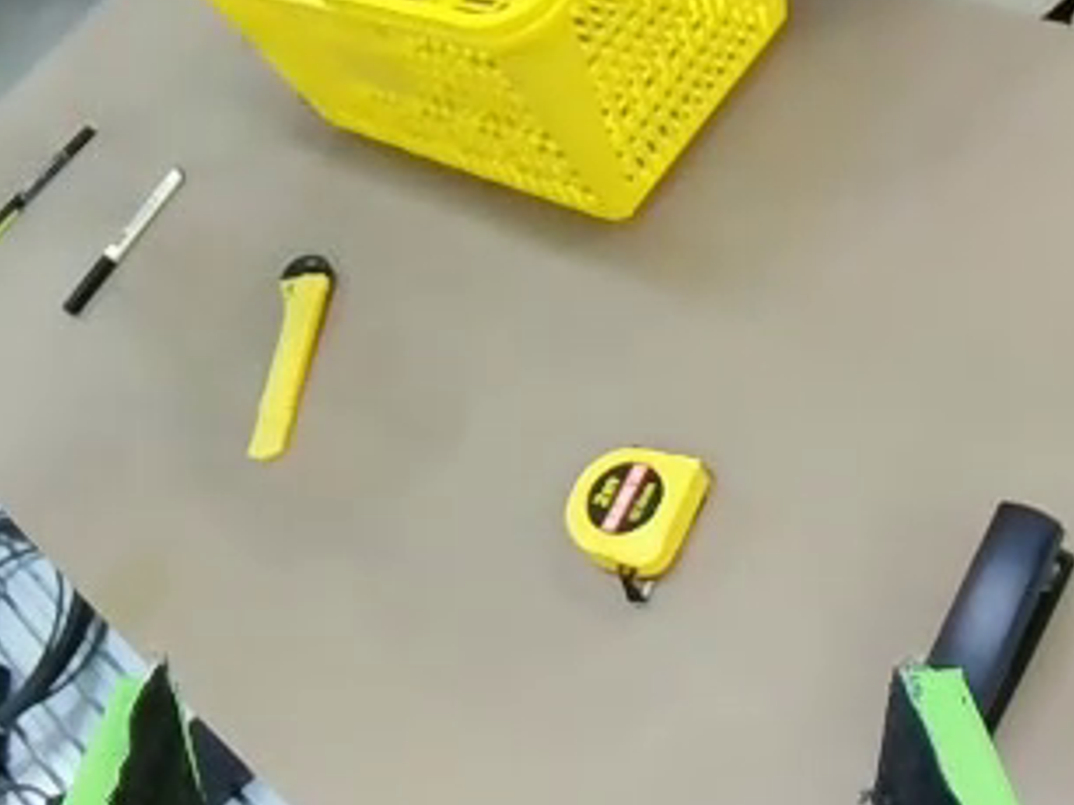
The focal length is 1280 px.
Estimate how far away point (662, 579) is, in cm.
60.0
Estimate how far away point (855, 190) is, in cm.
68.0
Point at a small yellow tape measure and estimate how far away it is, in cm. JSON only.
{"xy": [634, 502], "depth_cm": 58.4}
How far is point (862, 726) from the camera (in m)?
0.511
